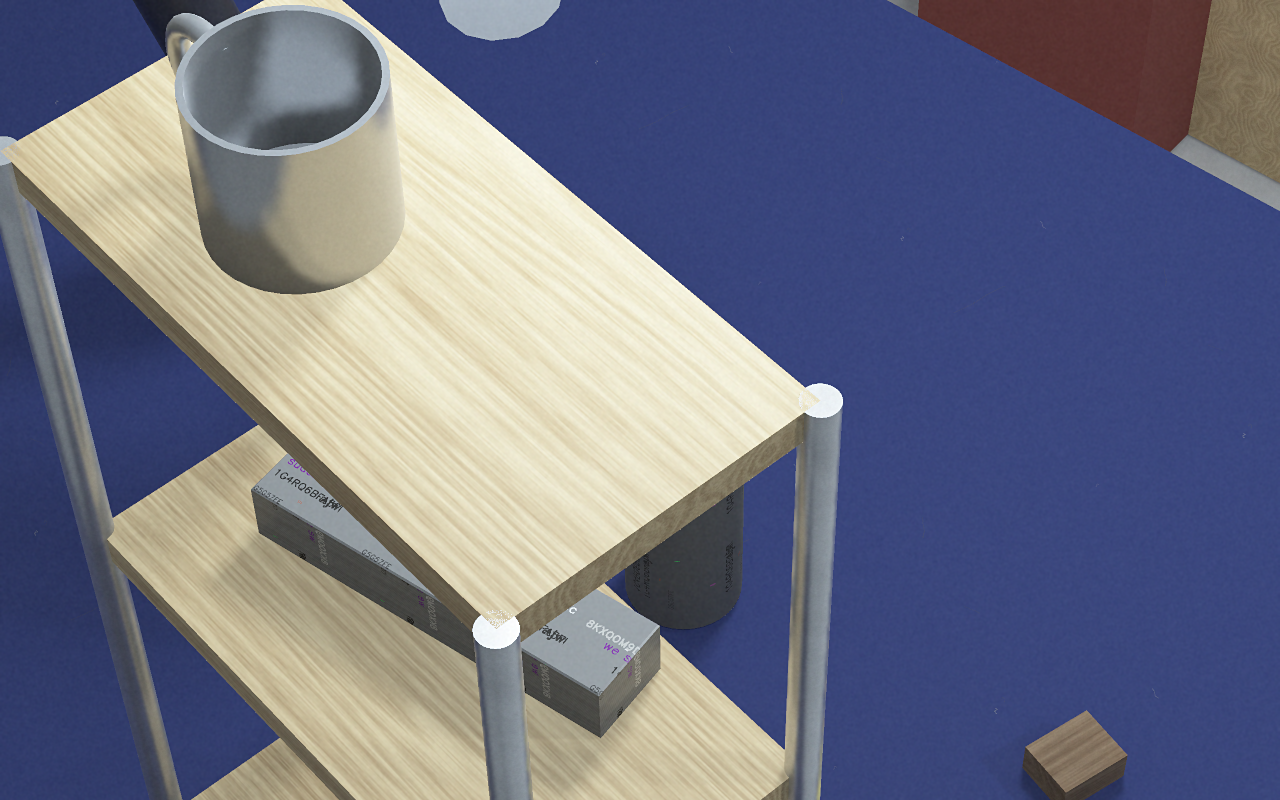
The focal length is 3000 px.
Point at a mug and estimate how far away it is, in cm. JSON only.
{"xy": [282, 104], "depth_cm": 118.1}
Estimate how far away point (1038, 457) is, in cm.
175.7
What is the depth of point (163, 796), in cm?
156.1
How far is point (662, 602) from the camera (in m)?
1.661
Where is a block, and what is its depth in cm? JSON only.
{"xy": [1074, 759], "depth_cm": 160.0}
